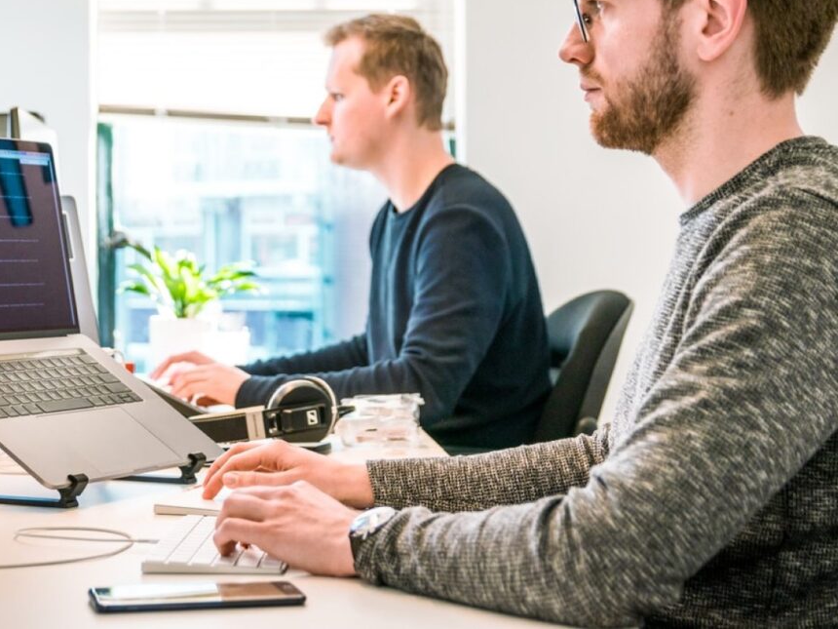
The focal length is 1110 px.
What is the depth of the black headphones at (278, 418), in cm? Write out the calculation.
Endpoints: (211, 440), (335, 395)
Real span ≈ 19.6 cm
Span in pixels = √((335 − 211)² + (440 − 395)²) = 132 px
Depth = focal length × real span ÷ span in pixels = 1110 × 19.6 ÷ 132 = 164.8 cm
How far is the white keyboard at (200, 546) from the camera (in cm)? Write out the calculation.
Endpoints: (141, 566), (286, 566)
Real span ≈ 13.2 cm
Span in pixels = 286 − 141 = 145 px
Depth = focal length × real span ÷ span in pixels = 1110 × 13.2 ÷ 145 = 101.0 cm
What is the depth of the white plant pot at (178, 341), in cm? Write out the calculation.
Endpoints: (148, 332), (216, 332)
Real span ≈ 19.1 cm
Span in pixels = 216 − 148 = 68 px
Depth = focal length × real span ÷ span in pixels = 1110 × 19.1 ÷ 68 = 311.8 cm
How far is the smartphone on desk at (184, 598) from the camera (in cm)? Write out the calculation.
Endpoints: (87, 600), (302, 592)
Real span ≈ 17.5 cm
Span in pixels = √((302 − 87)² + (600 − 592)²) = 215 px
Depth = focal length × real span ÷ span in pixels = 1110 × 17.5 ÷ 215 = 90.3 cm
